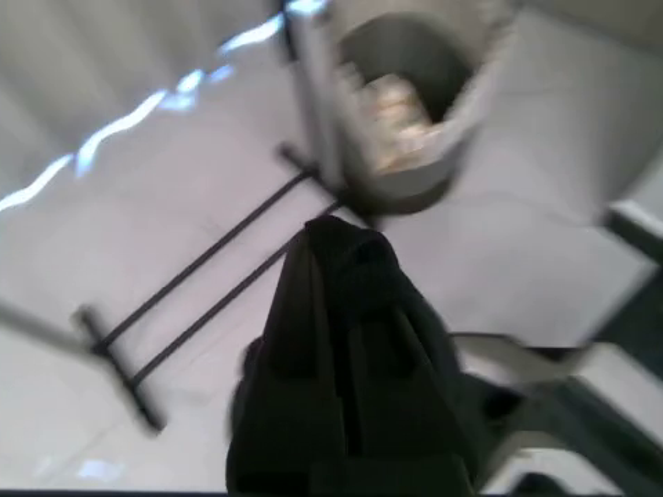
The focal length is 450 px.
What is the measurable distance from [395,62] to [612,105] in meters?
0.600

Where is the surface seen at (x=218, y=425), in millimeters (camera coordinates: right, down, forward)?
(-251, 397, 981)

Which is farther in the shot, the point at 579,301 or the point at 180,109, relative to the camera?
the point at 180,109

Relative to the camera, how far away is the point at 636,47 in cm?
135.9

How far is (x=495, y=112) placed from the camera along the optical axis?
1309 millimetres

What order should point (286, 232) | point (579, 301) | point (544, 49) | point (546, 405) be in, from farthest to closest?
1. point (544, 49)
2. point (286, 232)
3. point (579, 301)
4. point (546, 405)

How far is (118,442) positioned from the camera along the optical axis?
98.2 centimetres

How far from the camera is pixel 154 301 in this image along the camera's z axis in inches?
44.66

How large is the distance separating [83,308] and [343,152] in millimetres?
801

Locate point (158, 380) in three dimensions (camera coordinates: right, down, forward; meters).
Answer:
(-0.415, 0.317, 1.041)

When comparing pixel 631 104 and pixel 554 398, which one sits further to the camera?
pixel 631 104

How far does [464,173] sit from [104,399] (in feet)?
3.526

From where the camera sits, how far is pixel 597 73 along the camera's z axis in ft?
4.379

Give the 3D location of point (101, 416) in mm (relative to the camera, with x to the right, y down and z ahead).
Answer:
(-543, 399, 1010)

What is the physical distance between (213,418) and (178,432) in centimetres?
8.4

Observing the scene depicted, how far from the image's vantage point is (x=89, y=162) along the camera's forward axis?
1.375 m

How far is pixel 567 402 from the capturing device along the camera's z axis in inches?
20.05

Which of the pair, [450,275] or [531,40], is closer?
[450,275]

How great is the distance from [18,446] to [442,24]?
1.397 meters

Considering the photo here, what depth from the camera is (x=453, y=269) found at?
1107 millimetres

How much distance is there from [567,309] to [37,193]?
4.974ft

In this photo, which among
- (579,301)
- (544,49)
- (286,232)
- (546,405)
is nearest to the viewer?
(546,405)

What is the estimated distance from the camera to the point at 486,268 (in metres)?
1.103
